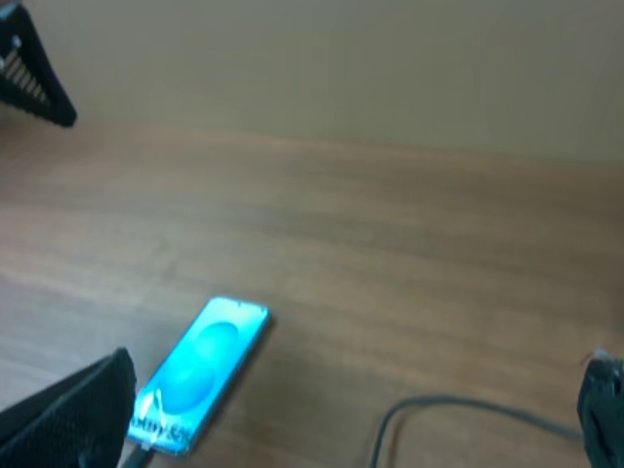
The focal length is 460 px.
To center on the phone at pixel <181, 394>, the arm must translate left.
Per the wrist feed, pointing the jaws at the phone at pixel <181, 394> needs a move down.
